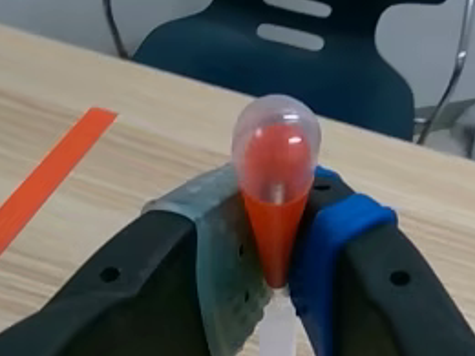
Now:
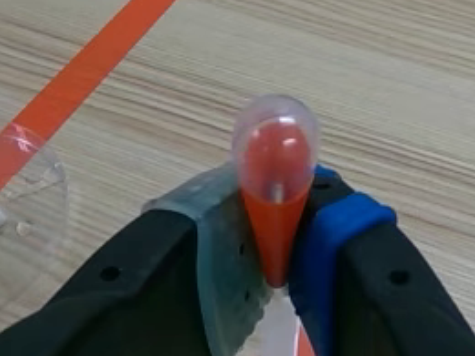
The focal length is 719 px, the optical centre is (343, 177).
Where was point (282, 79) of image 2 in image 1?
hidden
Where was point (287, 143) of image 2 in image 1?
moved
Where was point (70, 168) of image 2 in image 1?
out of view
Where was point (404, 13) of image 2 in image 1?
hidden
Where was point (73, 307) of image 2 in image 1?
on the gripper
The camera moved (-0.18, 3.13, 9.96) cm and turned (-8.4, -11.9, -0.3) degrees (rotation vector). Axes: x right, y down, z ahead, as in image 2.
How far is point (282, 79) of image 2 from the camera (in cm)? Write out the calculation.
Match in image 1: hidden, so can't triangulate
Depth ~ 31.0 cm
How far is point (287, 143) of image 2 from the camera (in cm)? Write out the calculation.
Match in image 1: it moved, so can't triangulate
Depth ~ 10.3 cm
